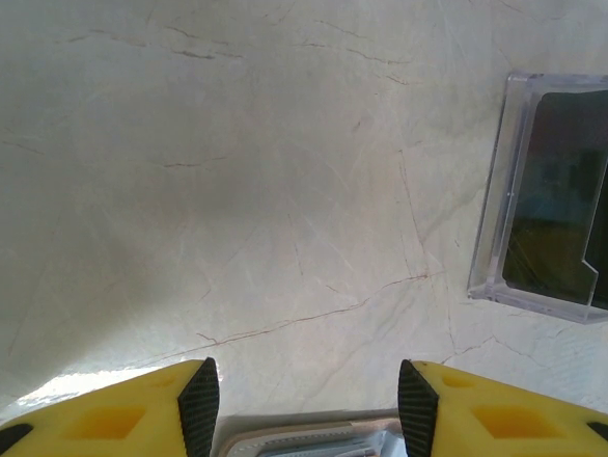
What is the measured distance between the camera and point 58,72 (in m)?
0.085

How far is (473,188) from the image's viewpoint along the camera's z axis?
0.599ft

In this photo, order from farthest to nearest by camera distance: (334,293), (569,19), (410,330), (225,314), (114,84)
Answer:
1. (569,19)
2. (410,330)
3. (334,293)
4. (225,314)
5. (114,84)

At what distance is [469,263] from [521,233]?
0.096 ft

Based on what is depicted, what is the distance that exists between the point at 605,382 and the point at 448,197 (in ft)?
1.124

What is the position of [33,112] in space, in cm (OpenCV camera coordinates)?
(-5.6, -2.4, 8.4)

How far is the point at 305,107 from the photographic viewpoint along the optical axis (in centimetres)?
12.2

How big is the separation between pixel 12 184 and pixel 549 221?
20.3 centimetres

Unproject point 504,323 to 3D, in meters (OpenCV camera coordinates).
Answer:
(0.114, 0.054, 0.231)

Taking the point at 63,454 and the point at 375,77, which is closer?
the point at 63,454

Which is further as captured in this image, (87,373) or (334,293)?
(334,293)

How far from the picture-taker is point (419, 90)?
0.489 ft

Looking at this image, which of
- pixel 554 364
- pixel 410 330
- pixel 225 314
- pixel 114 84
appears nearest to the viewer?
pixel 114 84

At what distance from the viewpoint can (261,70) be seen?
11.1cm

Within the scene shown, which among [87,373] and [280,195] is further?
[280,195]

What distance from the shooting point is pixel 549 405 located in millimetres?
67

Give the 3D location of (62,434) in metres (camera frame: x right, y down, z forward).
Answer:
(-0.036, 0.031, 0.060)

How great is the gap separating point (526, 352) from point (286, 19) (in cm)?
24.9

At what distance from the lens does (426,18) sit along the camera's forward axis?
14.3 cm

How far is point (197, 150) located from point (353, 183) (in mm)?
56

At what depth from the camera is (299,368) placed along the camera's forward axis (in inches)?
5.68

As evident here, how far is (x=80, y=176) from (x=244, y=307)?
0.193 feet

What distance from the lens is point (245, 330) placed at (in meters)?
0.127
